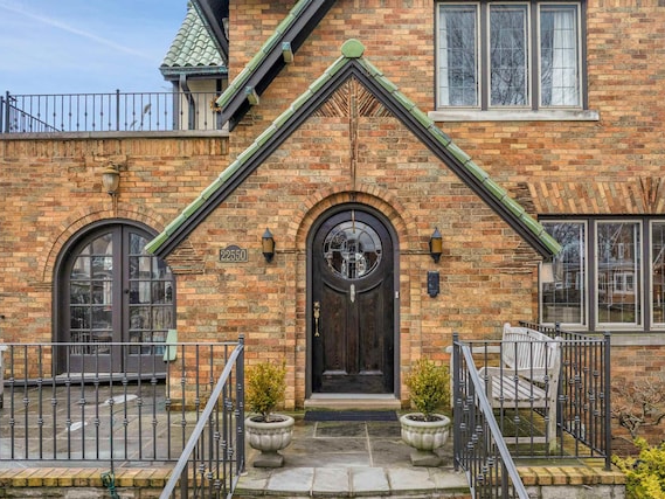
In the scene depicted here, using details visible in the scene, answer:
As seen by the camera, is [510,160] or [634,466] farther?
[510,160]

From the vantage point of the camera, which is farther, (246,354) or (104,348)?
(104,348)

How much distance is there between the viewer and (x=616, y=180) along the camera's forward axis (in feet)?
29.4

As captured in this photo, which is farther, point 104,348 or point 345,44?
point 104,348

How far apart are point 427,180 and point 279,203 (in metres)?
1.86

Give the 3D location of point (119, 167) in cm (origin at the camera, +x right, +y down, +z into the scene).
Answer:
(-342, -132, 989)

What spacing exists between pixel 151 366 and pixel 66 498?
5.16 m

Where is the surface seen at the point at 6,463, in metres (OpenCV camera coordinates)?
(-3.07, 2.01, 5.78)

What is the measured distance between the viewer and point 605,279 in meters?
9.16

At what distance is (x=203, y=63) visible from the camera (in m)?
12.3

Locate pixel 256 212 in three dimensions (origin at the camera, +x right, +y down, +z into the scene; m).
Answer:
(-0.95, -0.47, 7.67)

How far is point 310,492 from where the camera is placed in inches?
204

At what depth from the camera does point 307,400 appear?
7.81 metres

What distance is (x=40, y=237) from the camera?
9980 mm

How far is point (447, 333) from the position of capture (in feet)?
25.2

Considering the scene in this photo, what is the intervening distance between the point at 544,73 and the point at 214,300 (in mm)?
5829

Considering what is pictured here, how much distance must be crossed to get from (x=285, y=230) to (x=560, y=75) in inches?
190

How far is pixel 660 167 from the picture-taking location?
29.4 feet

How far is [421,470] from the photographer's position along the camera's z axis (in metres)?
5.63

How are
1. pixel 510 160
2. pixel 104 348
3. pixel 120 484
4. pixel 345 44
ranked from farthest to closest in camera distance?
pixel 104 348 → pixel 510 160 → pixel 345 44 → pixel 120 484

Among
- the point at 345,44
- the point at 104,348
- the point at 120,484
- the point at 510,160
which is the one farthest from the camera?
the point at 104,348

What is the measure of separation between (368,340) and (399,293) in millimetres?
766

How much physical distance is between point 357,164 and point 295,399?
3.06m
